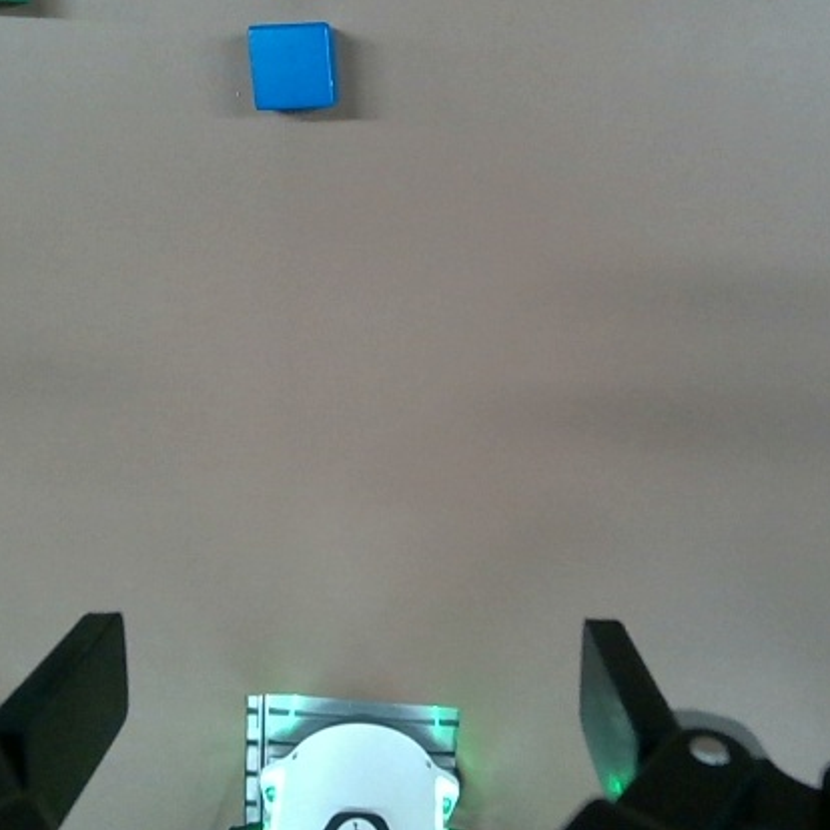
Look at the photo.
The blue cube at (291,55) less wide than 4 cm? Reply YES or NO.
NO
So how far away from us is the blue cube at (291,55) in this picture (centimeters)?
Roughly 47.4 cm.
